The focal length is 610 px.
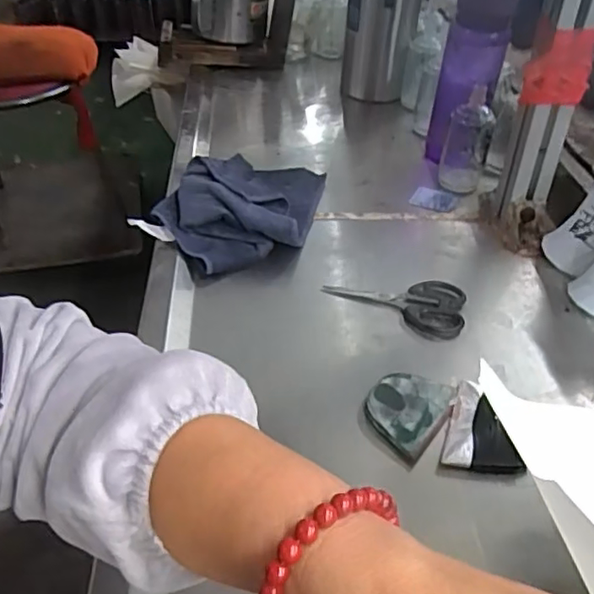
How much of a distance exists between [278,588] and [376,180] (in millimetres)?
626

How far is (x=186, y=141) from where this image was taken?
1636mm

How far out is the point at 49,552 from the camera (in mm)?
973

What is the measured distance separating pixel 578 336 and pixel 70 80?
1.34 metres

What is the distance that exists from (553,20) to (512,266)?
0.23 meters

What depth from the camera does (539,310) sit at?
1.927 feet

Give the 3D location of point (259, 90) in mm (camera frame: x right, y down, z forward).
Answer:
(-62, -338, 994)

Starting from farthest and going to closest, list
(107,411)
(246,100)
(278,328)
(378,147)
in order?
1. (246,100)
2. (378,147)
3. (278,328)
4. (107,411)

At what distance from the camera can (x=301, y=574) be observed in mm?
188

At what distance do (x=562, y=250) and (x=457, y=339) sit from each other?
0.18 m

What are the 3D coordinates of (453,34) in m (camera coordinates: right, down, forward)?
(0.182, -0.306, 0.707)

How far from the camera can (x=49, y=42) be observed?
155.4 cm

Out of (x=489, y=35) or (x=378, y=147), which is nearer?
(x=489, y=35)

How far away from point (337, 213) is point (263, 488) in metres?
0.51

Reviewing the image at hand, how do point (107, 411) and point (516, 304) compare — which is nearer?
point (107, 411)

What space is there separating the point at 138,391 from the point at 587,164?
666 millimetres

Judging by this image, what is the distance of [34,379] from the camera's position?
277mm

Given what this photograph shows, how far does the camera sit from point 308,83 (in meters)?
1.08

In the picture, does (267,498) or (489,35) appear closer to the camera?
(267,498)

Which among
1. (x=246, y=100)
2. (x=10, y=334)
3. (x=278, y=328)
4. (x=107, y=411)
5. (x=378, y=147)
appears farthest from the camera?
(x=246, y=100)

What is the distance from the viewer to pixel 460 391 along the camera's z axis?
48.3cm

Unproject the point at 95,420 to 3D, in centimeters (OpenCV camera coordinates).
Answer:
(-8.2, 5.0, 24.6)

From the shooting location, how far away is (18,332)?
0.29 meters
